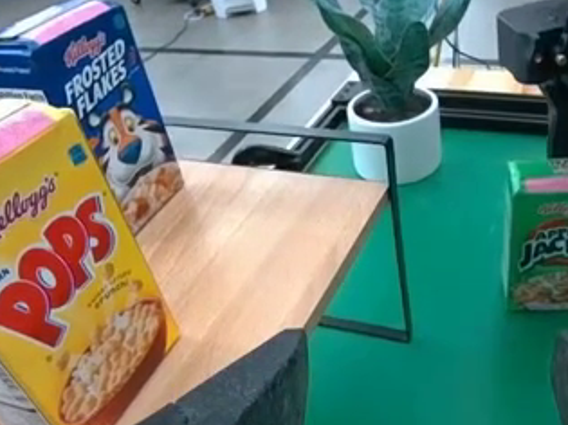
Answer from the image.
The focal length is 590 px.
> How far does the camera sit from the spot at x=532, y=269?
about 0.422 m
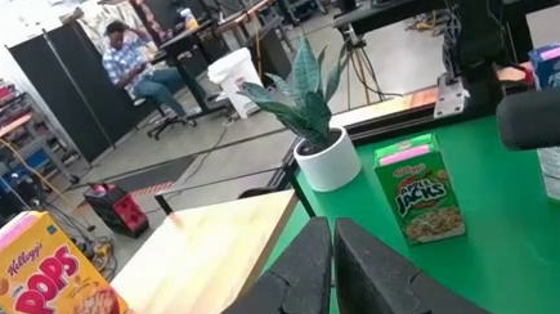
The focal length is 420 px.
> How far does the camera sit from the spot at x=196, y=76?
about 5.198 m
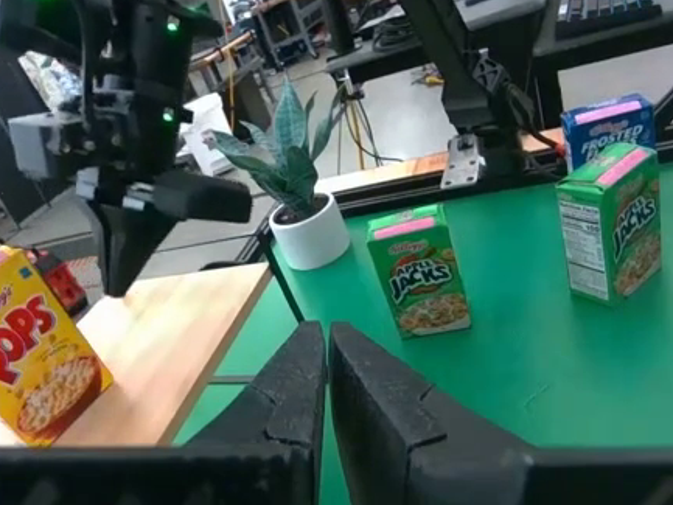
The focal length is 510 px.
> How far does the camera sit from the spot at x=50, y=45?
about 0.293 m
